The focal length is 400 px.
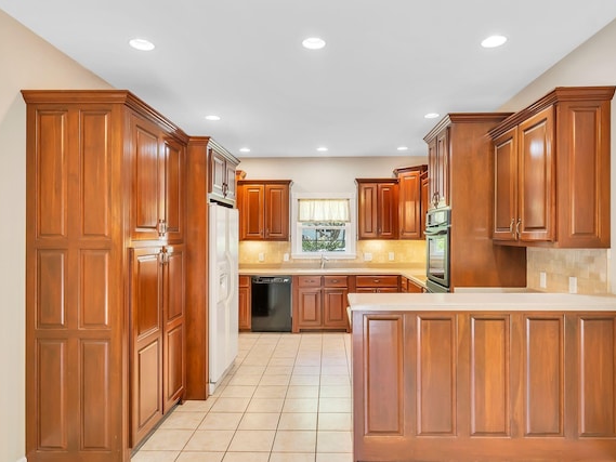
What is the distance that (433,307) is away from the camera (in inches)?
93.5

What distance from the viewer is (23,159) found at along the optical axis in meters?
2.36

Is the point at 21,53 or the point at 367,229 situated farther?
the point at 367,229

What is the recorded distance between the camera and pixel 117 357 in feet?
7.93

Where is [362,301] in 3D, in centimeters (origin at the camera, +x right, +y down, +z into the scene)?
(34, 44, 247)

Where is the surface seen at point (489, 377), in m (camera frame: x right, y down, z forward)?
(1.12, 0.90, 2.41)

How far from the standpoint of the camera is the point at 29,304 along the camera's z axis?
239 cm

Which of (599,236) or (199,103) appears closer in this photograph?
(599,236)

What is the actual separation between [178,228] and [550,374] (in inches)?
112

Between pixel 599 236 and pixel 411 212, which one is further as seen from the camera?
pixel 411 212

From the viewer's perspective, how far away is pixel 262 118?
4282 mm

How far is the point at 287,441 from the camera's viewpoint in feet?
9.03

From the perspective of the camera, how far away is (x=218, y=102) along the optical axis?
149 inches

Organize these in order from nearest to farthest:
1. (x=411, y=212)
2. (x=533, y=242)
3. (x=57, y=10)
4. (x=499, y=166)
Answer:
(x=57, y=10), (x=533, y=242), (x=499, y=166), (x=411, y=212)

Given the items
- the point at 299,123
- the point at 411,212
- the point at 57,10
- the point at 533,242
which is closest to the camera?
the point at 57,10

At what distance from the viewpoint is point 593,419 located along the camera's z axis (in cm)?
235

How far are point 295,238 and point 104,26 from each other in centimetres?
439

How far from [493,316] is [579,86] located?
1.67 meters

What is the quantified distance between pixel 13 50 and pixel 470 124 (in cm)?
329

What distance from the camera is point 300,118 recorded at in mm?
4266

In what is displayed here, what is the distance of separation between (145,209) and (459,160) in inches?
101

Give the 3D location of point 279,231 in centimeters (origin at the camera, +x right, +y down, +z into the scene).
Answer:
(-43, 0, 612)

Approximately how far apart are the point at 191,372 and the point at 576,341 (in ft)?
9.63
